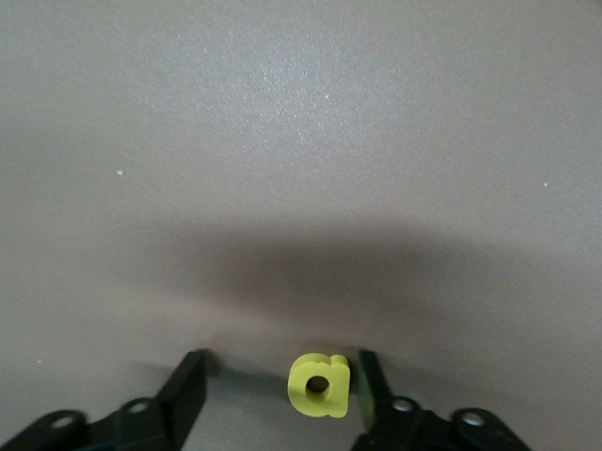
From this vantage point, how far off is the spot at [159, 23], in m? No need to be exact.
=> 0.13 m
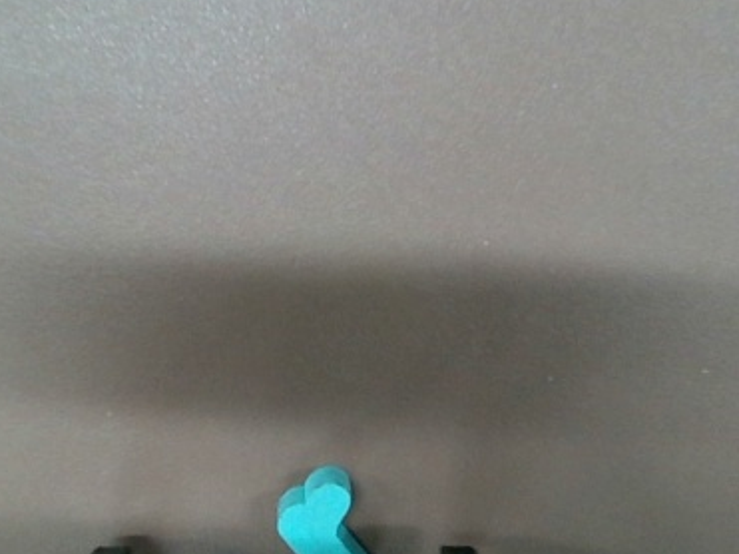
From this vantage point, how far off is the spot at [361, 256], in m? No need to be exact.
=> 0.15 m
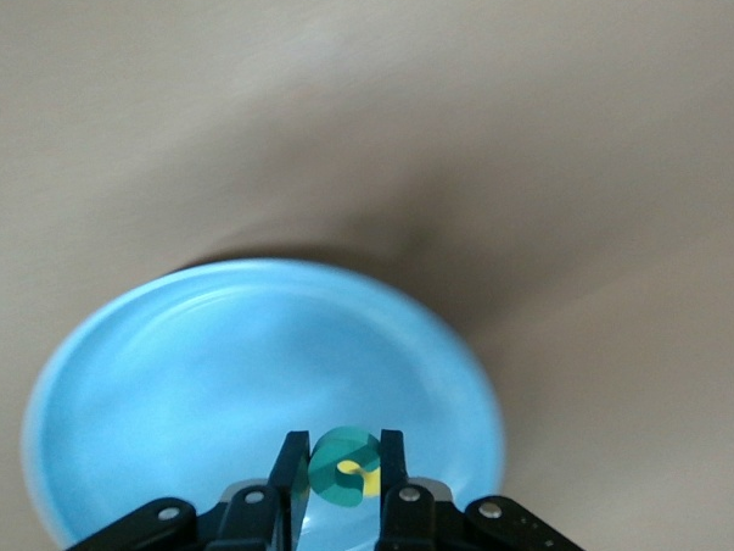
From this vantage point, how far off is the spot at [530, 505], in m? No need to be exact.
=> 0.25 m
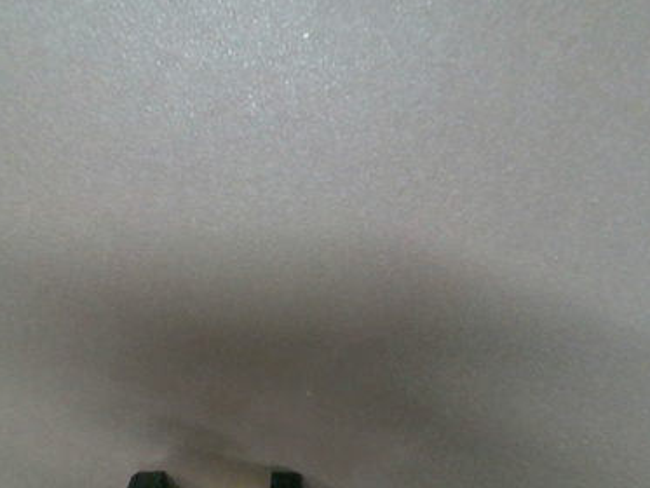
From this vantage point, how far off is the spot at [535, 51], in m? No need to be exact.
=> 0.15 m
